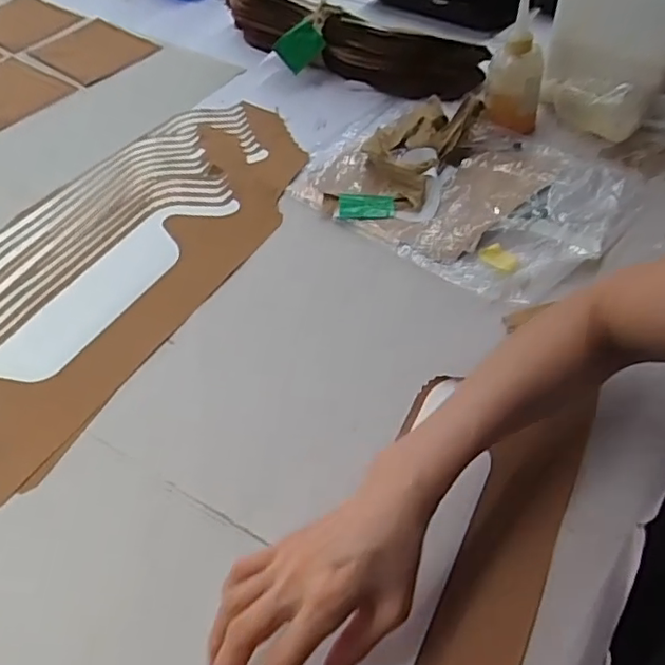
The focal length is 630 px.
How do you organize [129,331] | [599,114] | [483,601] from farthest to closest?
[599,114]
[129,331]
[483,601]

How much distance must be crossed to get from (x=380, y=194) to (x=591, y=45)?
0.341 meters

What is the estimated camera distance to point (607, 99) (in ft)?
2.437

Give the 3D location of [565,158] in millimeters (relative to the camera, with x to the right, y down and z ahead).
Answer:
(275, -205, 742)

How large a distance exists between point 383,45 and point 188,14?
1.599 ft

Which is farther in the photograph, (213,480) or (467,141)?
(467,141)

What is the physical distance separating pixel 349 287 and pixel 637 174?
0.375 meters

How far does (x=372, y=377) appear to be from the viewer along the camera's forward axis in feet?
1.857

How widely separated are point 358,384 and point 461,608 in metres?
0.205

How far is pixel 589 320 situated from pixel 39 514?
445 millimetres

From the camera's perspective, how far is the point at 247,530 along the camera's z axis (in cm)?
47.2

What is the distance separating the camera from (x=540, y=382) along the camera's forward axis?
430 millimetres

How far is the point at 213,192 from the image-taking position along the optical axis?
73.8 centimetres

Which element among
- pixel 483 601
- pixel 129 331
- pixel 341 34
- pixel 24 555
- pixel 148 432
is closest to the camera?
pixel 483 601

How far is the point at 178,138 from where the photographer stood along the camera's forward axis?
834mm

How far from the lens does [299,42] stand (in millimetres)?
872

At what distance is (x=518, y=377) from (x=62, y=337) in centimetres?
43.1

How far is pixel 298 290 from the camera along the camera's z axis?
0.630 m

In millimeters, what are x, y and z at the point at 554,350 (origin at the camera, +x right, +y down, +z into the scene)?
(154, 13, 434)

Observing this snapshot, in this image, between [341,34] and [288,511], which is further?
[341,34]

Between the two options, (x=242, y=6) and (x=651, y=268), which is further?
(x=242, y=6)

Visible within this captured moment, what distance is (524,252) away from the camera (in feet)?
2.097

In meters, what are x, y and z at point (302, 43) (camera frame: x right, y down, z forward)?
(-0.042, -0.401, 0.871)
